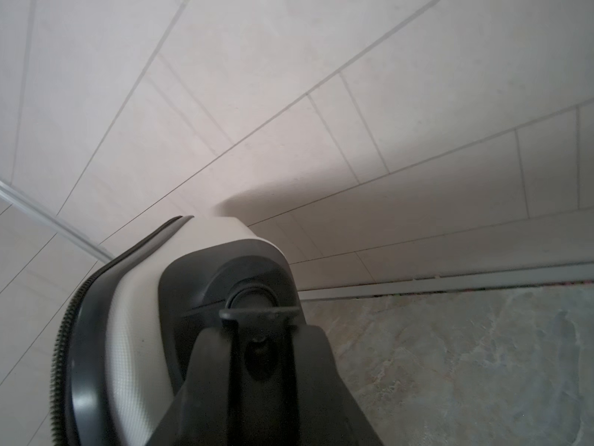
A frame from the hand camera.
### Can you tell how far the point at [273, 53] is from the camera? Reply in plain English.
It's 25.8 cm away.

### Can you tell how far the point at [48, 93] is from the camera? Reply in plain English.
It's 35.6 cm away.

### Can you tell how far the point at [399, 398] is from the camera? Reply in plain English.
It's 34.5 cm away.

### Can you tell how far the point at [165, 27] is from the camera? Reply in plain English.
It's 25.9 cm away.

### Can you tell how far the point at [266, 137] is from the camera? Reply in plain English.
It's 32.9 cm away.

